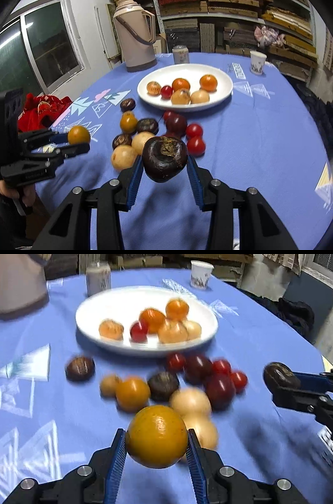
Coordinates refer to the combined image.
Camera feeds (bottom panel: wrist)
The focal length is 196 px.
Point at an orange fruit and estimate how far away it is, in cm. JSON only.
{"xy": [156, 436], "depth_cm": 9.8}
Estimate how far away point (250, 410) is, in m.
0.236
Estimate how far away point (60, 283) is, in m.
0.535
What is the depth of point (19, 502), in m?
0.049
